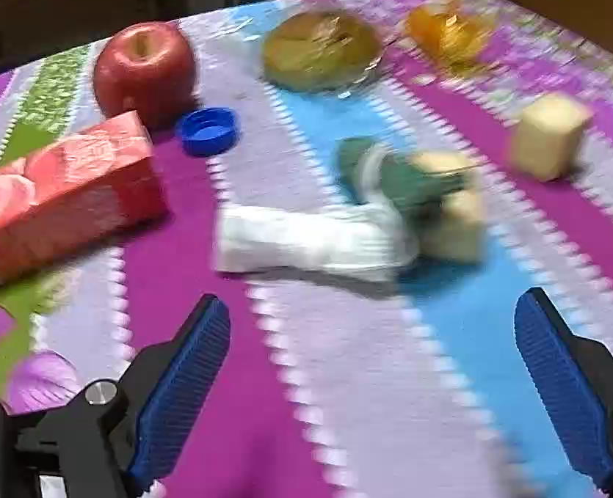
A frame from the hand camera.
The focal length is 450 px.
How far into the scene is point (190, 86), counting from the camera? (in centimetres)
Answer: That's 30.0 centimetres.
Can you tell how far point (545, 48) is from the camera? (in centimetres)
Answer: That's 37.9 centimetres.
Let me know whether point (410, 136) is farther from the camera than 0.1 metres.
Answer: yes
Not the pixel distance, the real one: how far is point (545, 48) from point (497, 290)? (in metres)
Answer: About 0.330 metres apart.
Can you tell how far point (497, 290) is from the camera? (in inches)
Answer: Roughly 7.5 inches from the viewpoint.
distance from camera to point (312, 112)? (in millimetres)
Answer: 304 millimetres, roughly.
